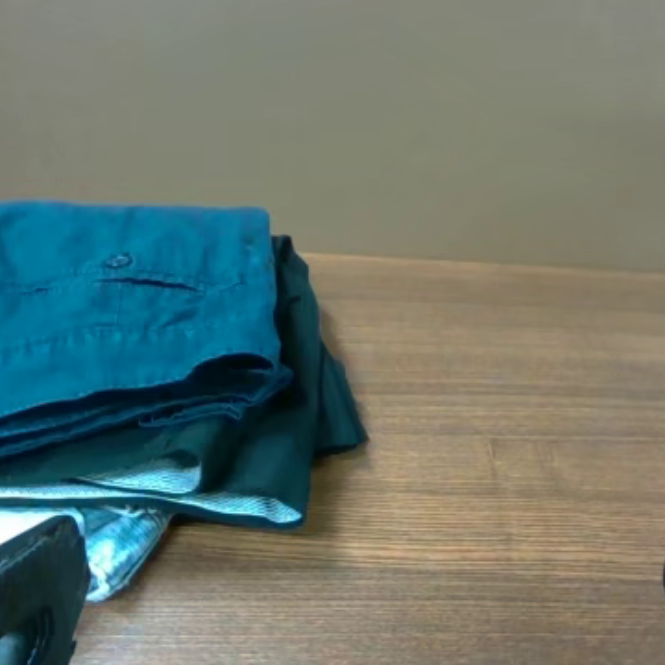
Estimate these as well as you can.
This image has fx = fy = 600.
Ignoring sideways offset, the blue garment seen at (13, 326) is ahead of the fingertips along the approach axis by 7.8 inches.
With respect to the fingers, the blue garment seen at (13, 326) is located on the left.
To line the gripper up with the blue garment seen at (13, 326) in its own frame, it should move 7.2 inches to the left and 2.2 inches down.
